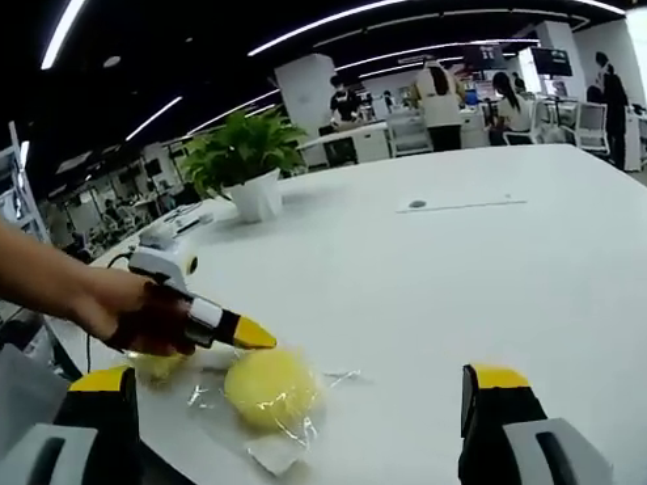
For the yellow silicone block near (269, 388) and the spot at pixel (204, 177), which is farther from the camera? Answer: The spot at pixel (204, 177)
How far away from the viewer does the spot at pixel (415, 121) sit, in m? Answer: 2.90 m
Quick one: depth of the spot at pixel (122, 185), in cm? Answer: 497 cm
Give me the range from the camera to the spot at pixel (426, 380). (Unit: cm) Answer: 22 cm
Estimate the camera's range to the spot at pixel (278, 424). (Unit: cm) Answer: 20 cm
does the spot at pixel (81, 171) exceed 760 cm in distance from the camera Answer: Nope
